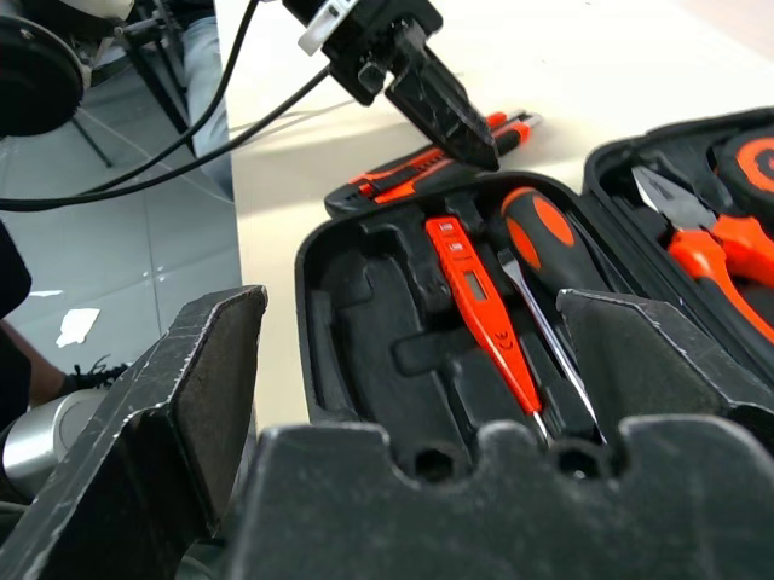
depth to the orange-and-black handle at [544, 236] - 0.215 m
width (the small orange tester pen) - 0.016 m
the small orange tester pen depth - 0.206 m
